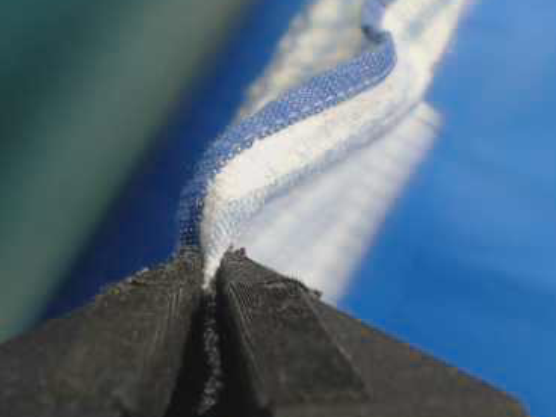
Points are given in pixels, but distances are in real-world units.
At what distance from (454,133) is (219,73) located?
14.0cm

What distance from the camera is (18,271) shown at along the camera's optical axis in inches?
17.38

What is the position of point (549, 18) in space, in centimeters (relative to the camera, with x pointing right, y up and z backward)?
(14.2, 9.9, -52.0)

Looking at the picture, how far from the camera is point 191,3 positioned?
0.545 meters

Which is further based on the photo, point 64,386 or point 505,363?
point 505,363

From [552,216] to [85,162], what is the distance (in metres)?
0.223

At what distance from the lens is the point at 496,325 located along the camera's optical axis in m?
0.385

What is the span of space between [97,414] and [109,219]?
0.382 meters

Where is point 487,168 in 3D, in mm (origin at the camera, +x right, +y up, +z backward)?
(96, 18, -451)

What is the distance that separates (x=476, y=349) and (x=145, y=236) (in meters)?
0.164

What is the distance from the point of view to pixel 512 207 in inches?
16.95

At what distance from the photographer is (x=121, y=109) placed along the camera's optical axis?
1.644 ft

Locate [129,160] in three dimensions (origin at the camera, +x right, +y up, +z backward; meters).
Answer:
(-0.076, 0.025, -0.491)

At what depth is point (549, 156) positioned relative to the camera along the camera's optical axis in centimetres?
45.1

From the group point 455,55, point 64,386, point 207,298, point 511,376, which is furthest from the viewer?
point 455,55

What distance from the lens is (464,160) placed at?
0.457 m

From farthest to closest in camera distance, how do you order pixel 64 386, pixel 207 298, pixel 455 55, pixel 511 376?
pixel 455 55
pixel 511 376
pixel 207 298
pixel 64 386

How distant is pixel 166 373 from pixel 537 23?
446 millimetres

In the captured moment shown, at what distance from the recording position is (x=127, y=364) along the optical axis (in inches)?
4.05

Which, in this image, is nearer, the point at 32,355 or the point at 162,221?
the point at 32,355

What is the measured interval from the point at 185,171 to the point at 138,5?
0.101 metres

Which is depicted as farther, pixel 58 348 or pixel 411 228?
pixel 411 228

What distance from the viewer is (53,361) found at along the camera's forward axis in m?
0.103
